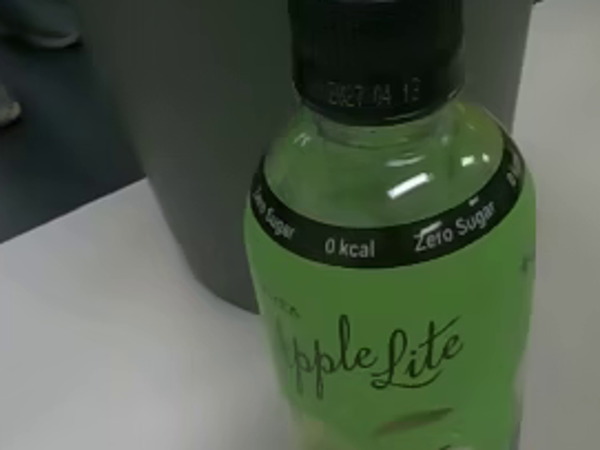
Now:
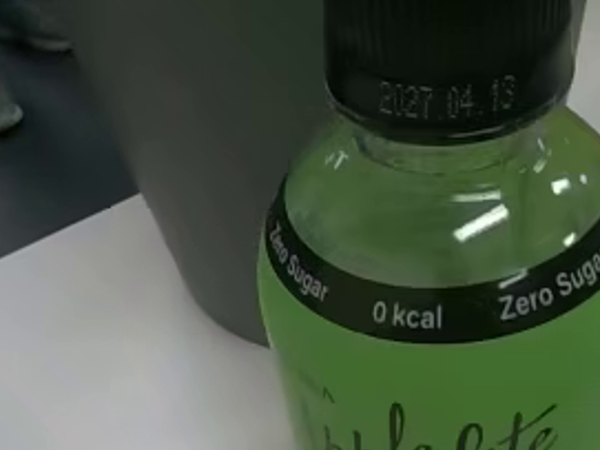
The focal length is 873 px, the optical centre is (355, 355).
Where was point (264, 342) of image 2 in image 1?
[255, 306]
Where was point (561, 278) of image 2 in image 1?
[459, 222]
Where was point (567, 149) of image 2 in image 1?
[472, 133]
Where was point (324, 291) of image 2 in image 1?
[291, 232]
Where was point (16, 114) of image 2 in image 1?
[14, 109]
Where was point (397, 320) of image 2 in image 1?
[342, 251]
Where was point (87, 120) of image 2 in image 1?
[83, 116]
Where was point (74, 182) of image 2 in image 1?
[70, 177]
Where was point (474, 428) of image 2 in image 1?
[400, 333]
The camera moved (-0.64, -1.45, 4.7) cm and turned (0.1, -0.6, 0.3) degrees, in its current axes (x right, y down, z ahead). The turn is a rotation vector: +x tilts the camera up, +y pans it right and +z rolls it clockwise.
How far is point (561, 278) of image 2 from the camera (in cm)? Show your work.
Match in image 1: (459, 222)
Lens distortion: small
Without the rotation = (459, 222) rotated by (-0.1, 0.6, -0.3) degrees = (468, 223)
Shift in x = 468 - 561 = -93 px
Pixels from centre = 468 - 355 = 113 px
Depth = (focal length * move right - pixels from centre * move ahead) / shift = (873 * (-0.64) - 113 * 4.7) / (-93) = (-558.72 - 531.1) / (-93) = -1089.82 / (-93) = 11.7 cm
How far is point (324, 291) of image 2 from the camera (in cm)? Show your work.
Match in image 1: (291, 232)
Lens distortion: small
Without the rotation = (291, 232) rotated by (-0.1, 0.6, -0.3) degrees = (300, 234)
Shift in y = 234 - 291 = -57 px
Pixels from centre = 234 - 355 = -121 px
Depth = (focal length * move down - pixels from centre * move ahead) / shift = (873 * (-1.45) - (-121) * 4.7) / (-57) = (-1265.85 - (-568.7)) / (-57) = -697.15 / (-57) = 12.2 cm
